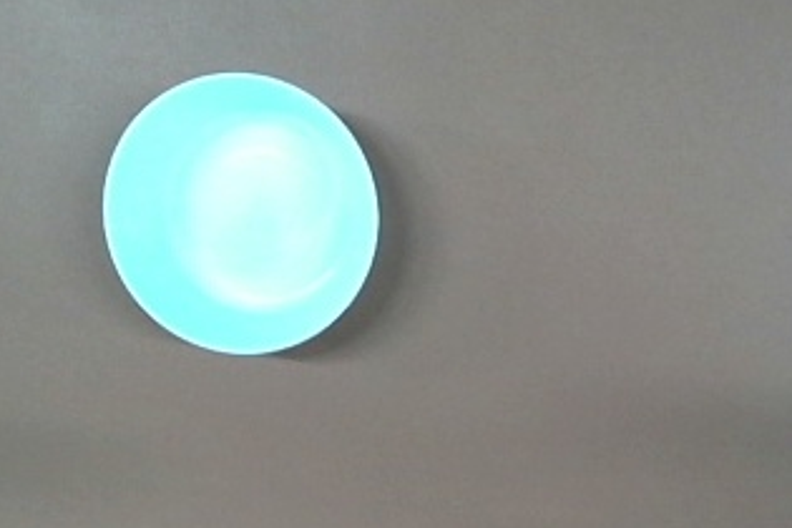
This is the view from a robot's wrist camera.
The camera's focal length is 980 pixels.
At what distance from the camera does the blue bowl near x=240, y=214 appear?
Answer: 45.2 centimeters
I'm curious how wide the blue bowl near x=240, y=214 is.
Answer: 12.4 centimeters
